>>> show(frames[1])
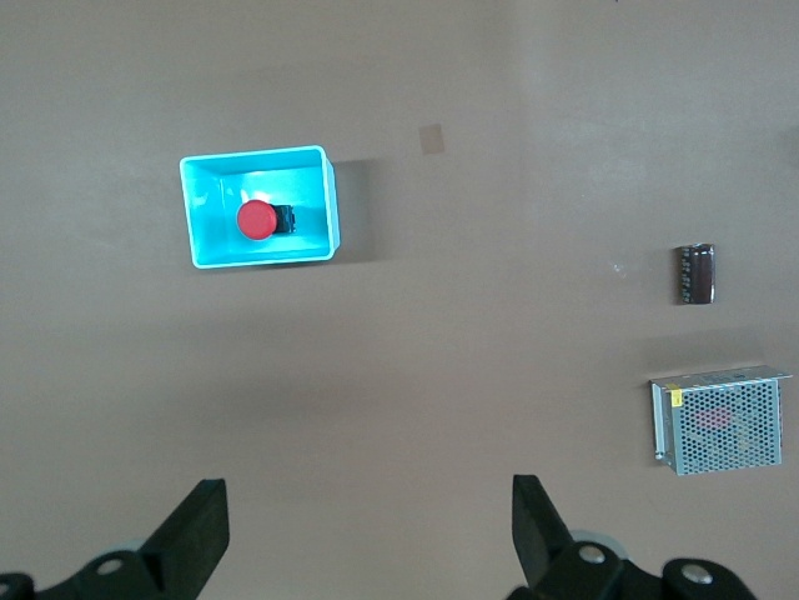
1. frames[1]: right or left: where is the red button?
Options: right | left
left
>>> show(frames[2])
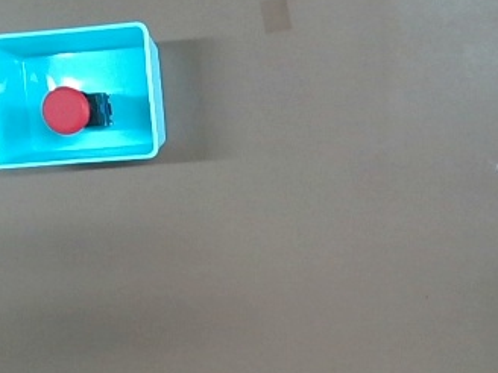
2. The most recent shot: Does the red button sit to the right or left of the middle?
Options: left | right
left
